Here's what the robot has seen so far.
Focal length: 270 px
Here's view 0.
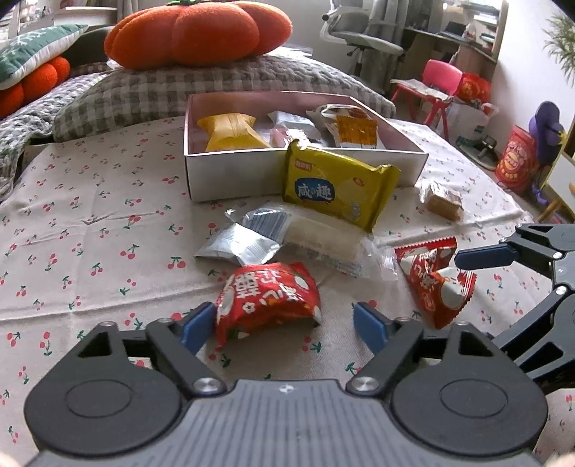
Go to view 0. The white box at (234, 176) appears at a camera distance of 8.4 inches.
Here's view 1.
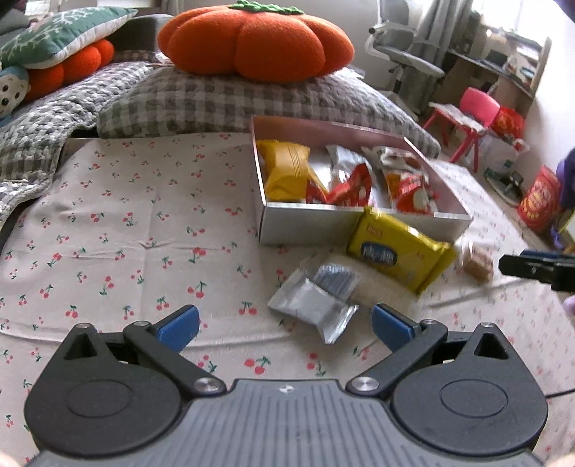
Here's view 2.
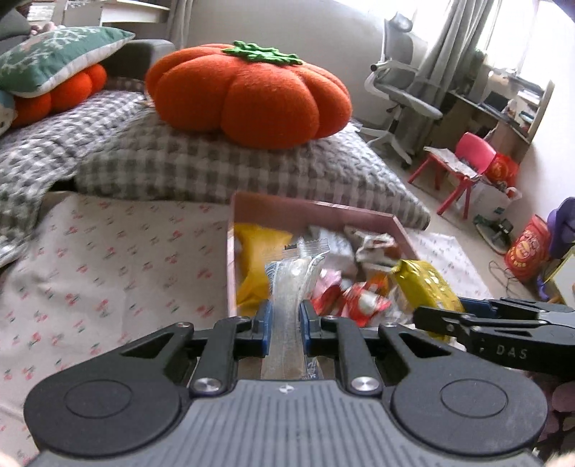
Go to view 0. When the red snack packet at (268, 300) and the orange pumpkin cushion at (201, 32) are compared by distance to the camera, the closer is the red snack packet.
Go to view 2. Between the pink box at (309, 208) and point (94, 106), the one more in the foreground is the pink box at (309, 208).
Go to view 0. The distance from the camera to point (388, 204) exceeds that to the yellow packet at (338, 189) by 2.1 inches.
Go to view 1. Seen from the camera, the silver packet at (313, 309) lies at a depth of 7.4 inches.
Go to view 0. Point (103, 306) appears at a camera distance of 5.8 inches.
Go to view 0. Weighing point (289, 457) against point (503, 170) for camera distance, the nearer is point (289, 457).
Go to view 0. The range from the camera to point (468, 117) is 48.5 inches.
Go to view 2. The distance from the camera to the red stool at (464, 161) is 54.2 inches.
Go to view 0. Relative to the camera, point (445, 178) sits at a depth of 12.6 inches.
